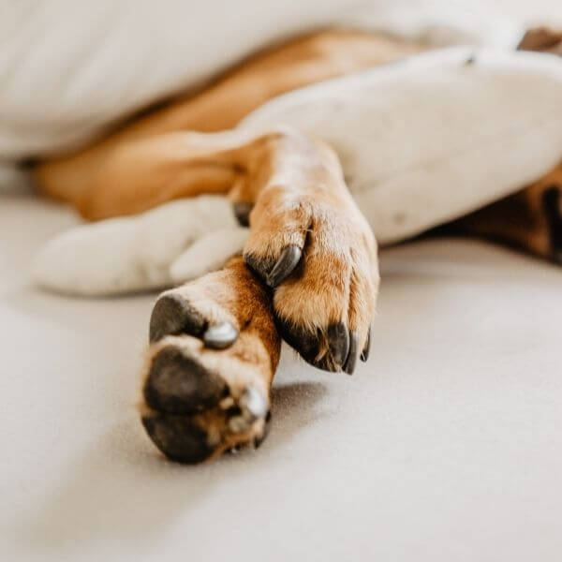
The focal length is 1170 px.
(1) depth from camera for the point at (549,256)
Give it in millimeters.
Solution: 631 millimeters
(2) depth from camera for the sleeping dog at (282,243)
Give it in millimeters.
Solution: 445 millimeters
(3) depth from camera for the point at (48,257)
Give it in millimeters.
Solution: 583 millimeters
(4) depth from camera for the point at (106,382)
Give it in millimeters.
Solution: 454 millimeters
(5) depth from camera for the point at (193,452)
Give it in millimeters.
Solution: 388 millimeters
